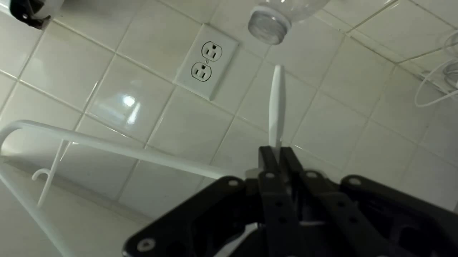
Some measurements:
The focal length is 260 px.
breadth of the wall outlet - 72mm
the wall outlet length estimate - 111mm
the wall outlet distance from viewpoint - 440mm
